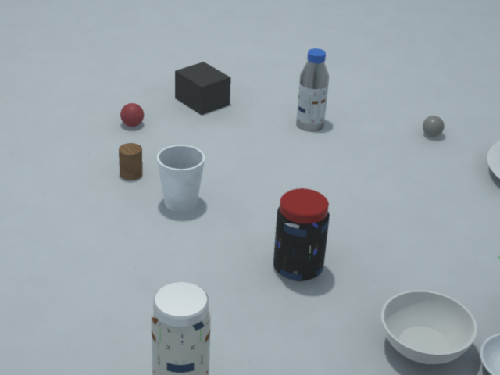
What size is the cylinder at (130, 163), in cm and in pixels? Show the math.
True span ~ 5.6 cm
Opposite edges: (130, 143), (131, 179)
Span in pixels = sqrt((131 - 130)**2 + (179 - 143)**2) = 36 px
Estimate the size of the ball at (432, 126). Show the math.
True span ~ 3.5 cm
Opposite edges: (423, 126), (444, 126)
Span in pixels = 444 - 423 = 21 px
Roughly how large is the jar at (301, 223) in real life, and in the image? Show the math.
True span ~ 12.3 cm
Opposite edges: (295, 280), (306, 188)
Span in pixels = sqrt((306 - 295)**2 + (280 - 188)**2) = 93 px
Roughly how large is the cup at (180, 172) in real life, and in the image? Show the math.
True span ~ 9.8 cm
Opposite edges: (180, 144), (180, 211)
Span in pixels = 211 - 144 = 67 px
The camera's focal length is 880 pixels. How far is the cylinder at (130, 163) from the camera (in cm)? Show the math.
Distance = focal length * true span / span in pixels = 880 * 5.6 / 36 = 136.9 cm
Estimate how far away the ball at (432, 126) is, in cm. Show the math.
Distance = focal length * true span / span in pixels = 880 * 3.5 / 21 = 146.7 cm
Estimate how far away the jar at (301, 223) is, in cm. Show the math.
Distance = focal length * true span / span in pixels = 880 * 12.3 / 93 = 116.4 cm
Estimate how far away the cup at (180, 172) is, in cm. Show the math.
Distance = focal length * true span / span in pixels = 880 * 9.8 / 67 = 128.7 cm
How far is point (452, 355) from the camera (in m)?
1.022
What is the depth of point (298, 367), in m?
1.046
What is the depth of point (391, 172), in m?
1.417
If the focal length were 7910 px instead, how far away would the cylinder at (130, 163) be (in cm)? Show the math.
Distance = focal length * true span / span in pixels = 7910 * 5.6 / 36 = 1230.4 cm
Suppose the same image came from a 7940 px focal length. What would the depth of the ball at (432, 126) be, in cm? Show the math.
Distance = focal length * true span / span in pixels = 7940 * 3.5 / 21 = 1323.3 cm
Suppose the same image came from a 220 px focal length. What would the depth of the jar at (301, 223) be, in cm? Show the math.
Distance = focal length * true span / span in pixels = 220 * 12.3 / 93 = 29.1 cm
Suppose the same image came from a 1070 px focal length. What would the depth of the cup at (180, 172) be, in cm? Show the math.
Distance = focal length * true span / span in pixels = 1070 * 9.8 / 67 = 156.5 cm
